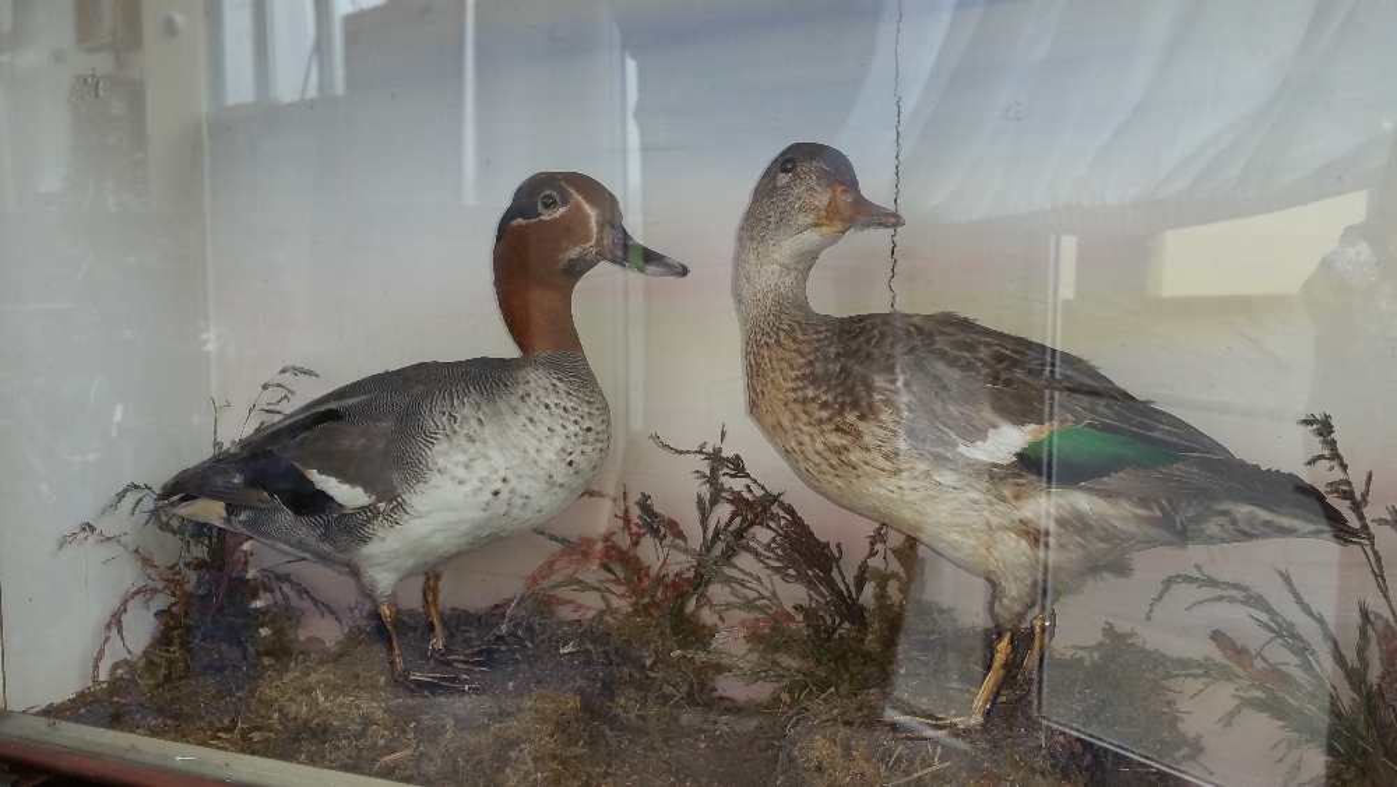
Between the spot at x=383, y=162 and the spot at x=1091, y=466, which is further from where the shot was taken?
spot at x=383, y=162
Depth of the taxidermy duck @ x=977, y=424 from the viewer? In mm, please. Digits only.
511
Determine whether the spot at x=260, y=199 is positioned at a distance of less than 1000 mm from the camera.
yes
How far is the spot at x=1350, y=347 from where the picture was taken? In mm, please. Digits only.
508
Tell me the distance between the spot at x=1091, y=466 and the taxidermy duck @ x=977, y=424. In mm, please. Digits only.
51
